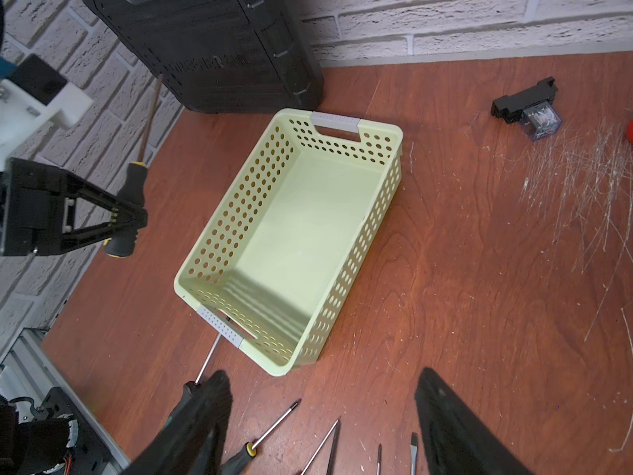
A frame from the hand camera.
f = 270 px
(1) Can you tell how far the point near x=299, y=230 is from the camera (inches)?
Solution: 16.6in
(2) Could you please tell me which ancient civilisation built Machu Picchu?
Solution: The Inca
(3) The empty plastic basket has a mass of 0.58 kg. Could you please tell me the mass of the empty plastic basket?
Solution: The empty plastic basket has a mass of 0.58 kg.
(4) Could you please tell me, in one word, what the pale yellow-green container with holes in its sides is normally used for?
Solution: Storage
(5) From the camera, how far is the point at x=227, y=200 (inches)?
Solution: 15.6in
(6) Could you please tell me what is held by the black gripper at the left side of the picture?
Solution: A screwdriver
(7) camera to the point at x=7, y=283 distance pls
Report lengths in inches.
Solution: 23.1in
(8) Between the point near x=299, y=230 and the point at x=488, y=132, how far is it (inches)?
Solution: 11.8in
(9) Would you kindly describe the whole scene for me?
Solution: A reddish-brown wooden surface stands against a white brick-patterned wall, with an empty pale yellow-green plastic basket near the middle. Several hand tools lie along the bottom, a black case sits at the top, and thin pale strands are scattered on the right. A black robotic gripper holds a tool at the left, and two dark gripper fingers show at the bottom edge.
